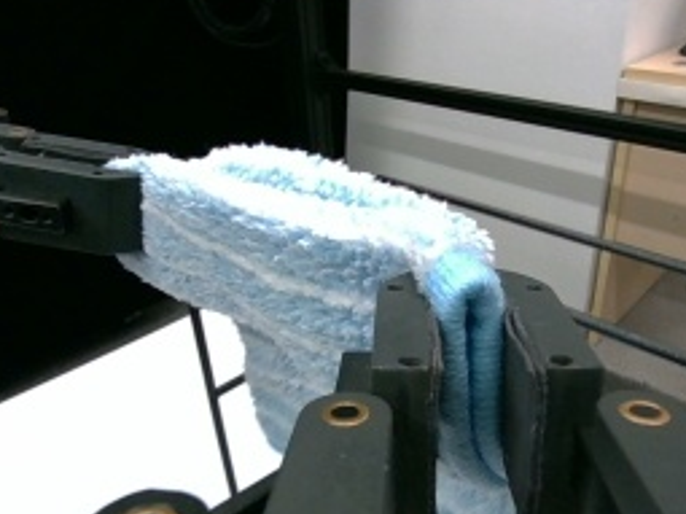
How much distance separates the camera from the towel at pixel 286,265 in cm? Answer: 13 cm
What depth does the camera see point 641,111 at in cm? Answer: 122 cm
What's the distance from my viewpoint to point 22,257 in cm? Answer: 137 cm
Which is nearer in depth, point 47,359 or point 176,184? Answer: Point 176,184
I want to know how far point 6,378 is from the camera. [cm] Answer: 144 cm
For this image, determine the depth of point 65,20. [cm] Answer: 126 cm
